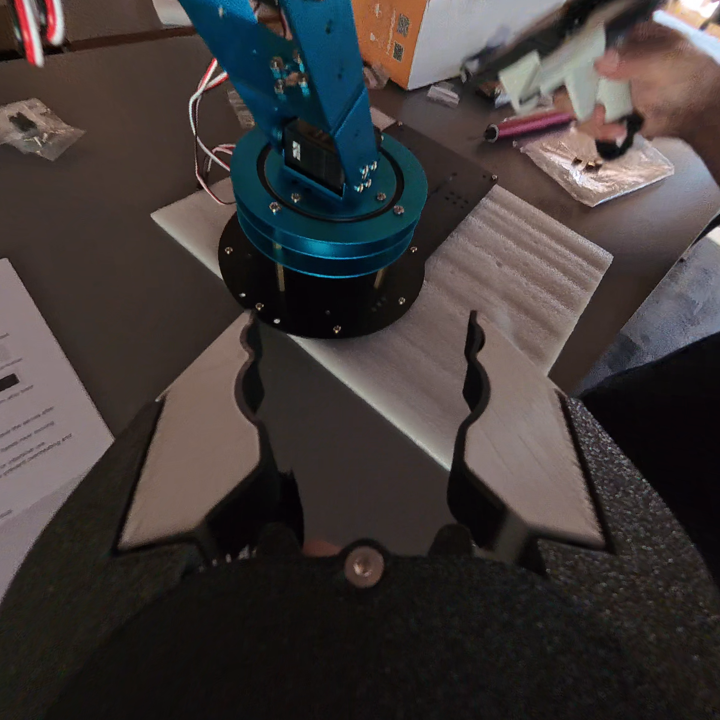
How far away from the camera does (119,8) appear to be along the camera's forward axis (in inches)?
16.12

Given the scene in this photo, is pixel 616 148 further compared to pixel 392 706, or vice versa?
pixel 616 148

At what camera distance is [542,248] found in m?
0.318

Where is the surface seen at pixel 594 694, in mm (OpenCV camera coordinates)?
(27, 39, 42)

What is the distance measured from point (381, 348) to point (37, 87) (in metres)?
0.415

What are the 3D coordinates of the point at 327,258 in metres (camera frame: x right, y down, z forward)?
(-0.018, -0.060, 0.198)

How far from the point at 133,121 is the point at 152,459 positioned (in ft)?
1.274

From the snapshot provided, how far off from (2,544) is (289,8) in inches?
9.88

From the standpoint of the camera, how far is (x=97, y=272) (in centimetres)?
24.6

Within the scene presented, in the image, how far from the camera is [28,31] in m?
0.095

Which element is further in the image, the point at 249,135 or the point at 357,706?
the point at 249,135

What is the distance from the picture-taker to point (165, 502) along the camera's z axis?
6.7 centimetres

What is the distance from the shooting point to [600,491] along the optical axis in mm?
67

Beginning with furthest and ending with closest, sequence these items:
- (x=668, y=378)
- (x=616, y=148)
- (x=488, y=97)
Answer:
(x=488, y=97), (x=616, y=148), (x=668, y=378)

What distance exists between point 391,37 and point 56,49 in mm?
364

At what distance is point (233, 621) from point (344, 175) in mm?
178

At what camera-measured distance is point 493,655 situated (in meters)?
0.045

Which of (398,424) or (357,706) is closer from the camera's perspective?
(357,706)

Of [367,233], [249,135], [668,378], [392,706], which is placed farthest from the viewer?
[668,378]

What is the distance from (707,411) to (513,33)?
0.554 meters

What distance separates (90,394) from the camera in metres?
0.210

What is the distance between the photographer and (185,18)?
41.2cm

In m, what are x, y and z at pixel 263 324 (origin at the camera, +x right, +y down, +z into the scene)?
(-0.067, -0.026, 0.243)
